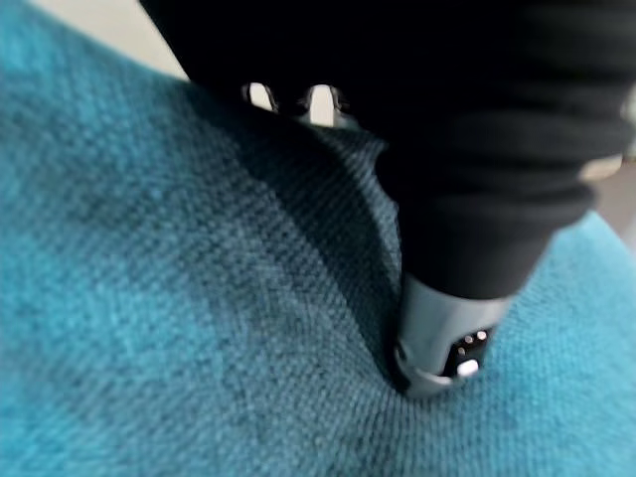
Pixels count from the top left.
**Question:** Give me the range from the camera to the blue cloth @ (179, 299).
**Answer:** 2.9 inches.

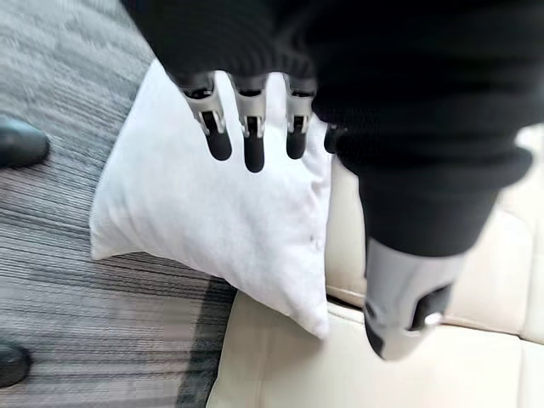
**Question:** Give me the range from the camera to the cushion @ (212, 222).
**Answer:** 11.1 inches.

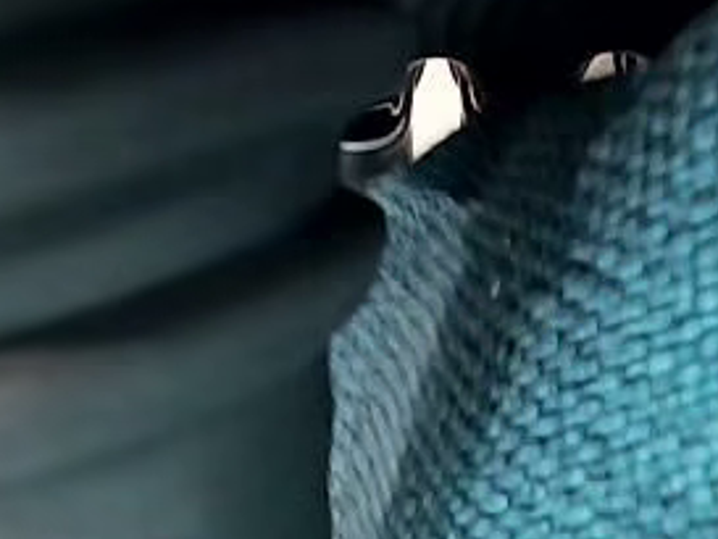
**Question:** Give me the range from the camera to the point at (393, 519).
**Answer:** 3.1 inches.

